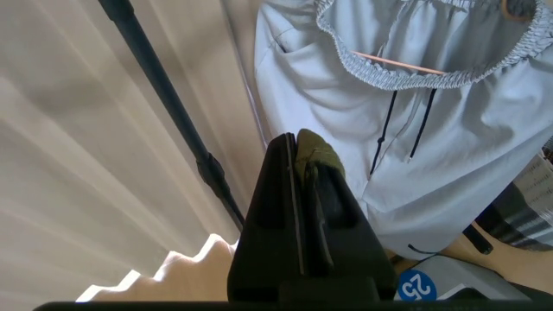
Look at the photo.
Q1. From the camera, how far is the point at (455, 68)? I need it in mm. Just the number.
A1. 343

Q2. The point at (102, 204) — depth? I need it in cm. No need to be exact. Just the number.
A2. 85

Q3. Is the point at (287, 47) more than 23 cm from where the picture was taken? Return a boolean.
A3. True

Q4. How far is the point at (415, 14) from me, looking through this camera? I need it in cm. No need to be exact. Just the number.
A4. 35

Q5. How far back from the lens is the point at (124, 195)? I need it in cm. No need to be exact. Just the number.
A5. 86

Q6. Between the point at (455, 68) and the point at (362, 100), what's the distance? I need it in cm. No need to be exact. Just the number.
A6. 15

